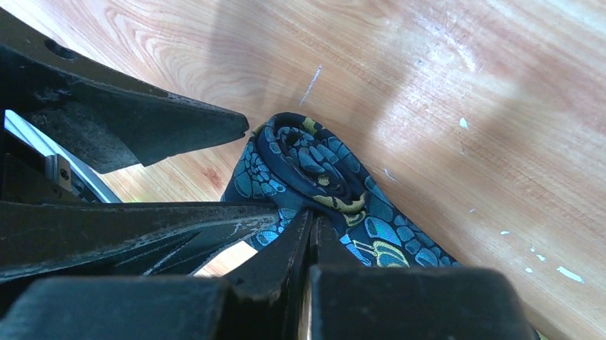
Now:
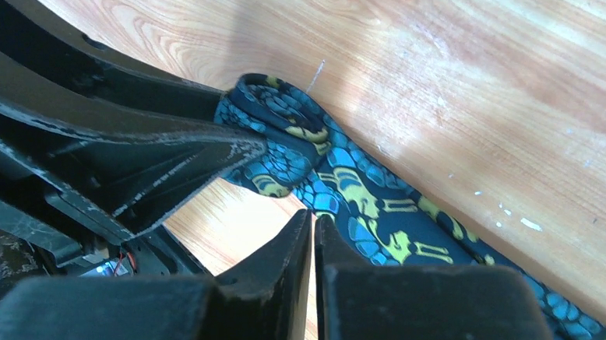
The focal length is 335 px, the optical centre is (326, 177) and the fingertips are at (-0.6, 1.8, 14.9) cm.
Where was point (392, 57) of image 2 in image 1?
[404, 67]
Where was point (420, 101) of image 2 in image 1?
[437, 121]
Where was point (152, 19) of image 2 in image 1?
[124, 10]
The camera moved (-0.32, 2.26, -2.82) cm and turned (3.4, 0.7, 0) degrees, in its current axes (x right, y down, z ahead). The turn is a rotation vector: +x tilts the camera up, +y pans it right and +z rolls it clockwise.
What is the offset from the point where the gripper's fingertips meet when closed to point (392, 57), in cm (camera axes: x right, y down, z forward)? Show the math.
Match in image 1: (404, 67)
Lens distortion: small
With the camera's turn undone = (404, 67) rotated by (-3.4, -0.7, 0) degrees = (398, 89)
Parallax in y = 89 - 57 = 32 px
Pixels from centre = 89 - 177 = -88 px
Depth = (focal length × move down - pixels from centre × move ahead) / parallax = (335 × 2.26 - (-88) × (-2.82)) / 32 = (757.1 - 248.16) / 32 = 508.94 / 32 = 15.9 cm
Right of the camera = (x - centre x) × depth / focal length = (392 - 326) × 15.9 / 335 = 3.1 cm
Down from the camera = (y - centre y) × depth / focal length = (57 - 177) × 15.9 / 335 = -5.7 cm
Offset = (right, down, depth) - fingertips = (3.1, -5.7, 15.9) - (-0.6, 1.8, 14.9) = (3.7, -7.5, 1.0) cm
Between the fingers? no
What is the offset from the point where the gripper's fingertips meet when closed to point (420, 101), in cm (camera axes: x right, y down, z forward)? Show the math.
Match in image 1: (437, 121)
Lens distortion: small
With the camera's turn undone = (437, 121) rotated by (-3.4, -0.7, 0) degrees = (432, 141)
Parallax in y = 141 - 101 = 40 px
Pixels from centre = 141 - 177 = -36 px
Depth = (focal length × move down - pixels from centre × move ahead) / parallax = (335 × 2.26 - (-36) × (-2.82)) / 40 = (757.1 - 101.52) / 40 = 655.58 / 40 = 16.4 cm
Right of the camera = (x - centre x) × depth / focal length = (420 - 326) × 16.4 / 335 = 4.6 cm
Down from the camera = (y - centre y) × depth / focal length = (101 - 177) × 16.4 / 335 = -3.7 cm
Offset = (right, down, depth) - fingertips = (4.6, -3.7, 16.4) - (-0.6, 1.8, 14.9) = (5.2, -5.5, 1.5) cm
Between the fingers? no
